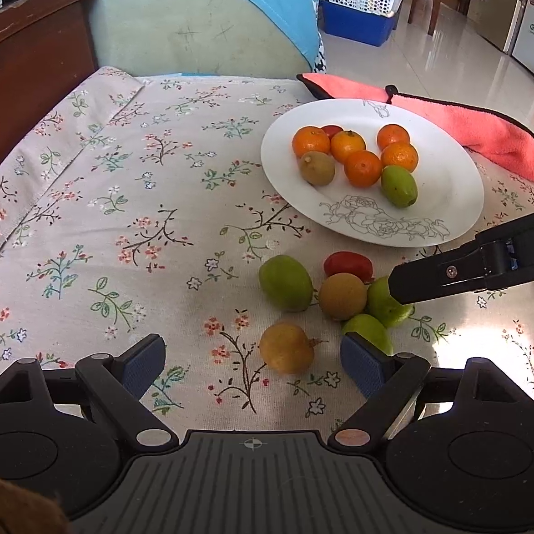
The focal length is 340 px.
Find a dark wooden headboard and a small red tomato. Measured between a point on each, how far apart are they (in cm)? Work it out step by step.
Dark wooden headboard: at (40, 58), depth ≈ 27.8 cm
Small red tomato: at (343, 261), depth ≈ 20.4 cm
Gap in the image plane ≈ 37.2 cm
Depth gap = 27.8 - 20.4 = 7.4 cm
Distance = sqrt(gap in the image plane^2 + depth gap^2) = sqrt(37.2^2 + 7.4^2) = 37.9 cm
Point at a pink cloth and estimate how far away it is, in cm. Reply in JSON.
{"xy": [492, 134], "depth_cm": 29.1}
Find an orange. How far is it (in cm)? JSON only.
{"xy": [363, 167], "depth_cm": 24.7}
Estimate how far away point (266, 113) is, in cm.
35.4
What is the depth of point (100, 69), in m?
0.38
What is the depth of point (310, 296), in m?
0.19
